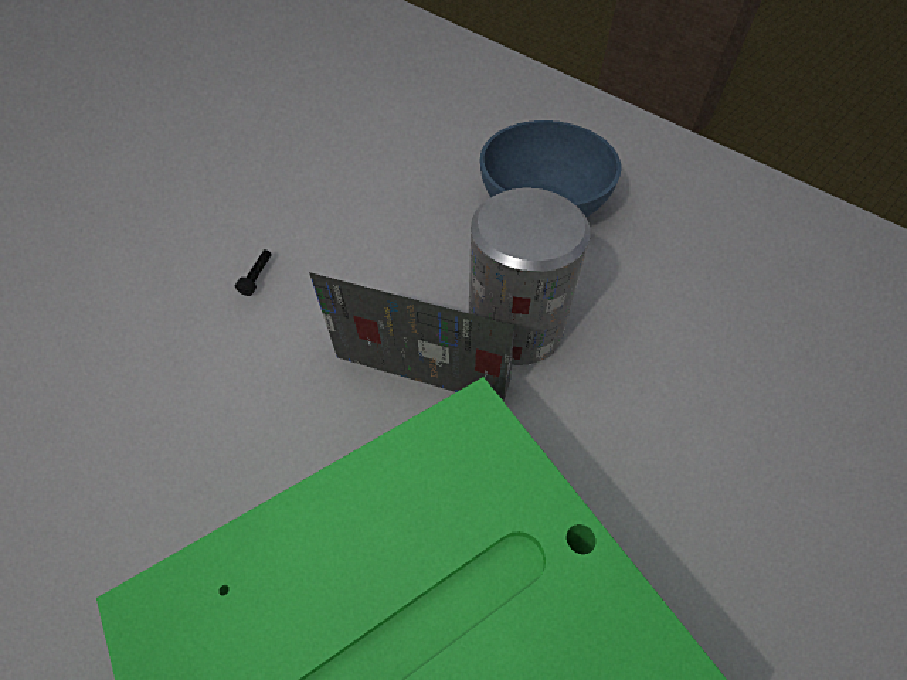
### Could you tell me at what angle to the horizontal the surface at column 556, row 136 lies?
76 degrees

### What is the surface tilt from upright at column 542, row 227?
90 degrees

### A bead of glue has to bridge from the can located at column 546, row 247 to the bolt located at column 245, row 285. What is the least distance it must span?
17.7 cm

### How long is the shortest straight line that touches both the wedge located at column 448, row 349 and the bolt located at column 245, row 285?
9.2 cm

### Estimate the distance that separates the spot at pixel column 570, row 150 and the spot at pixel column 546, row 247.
23.4 cm

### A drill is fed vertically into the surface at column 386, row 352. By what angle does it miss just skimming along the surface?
0 degrees

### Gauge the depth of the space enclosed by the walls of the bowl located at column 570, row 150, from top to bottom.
4.9 cm

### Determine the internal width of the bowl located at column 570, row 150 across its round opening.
11.5 cm

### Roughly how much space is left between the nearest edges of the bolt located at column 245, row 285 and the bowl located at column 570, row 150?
19.4 cm

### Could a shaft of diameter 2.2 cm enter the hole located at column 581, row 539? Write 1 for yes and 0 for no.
0

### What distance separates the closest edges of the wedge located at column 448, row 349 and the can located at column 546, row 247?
1.0 cm

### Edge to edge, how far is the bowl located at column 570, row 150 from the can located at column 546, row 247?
5.2 cm

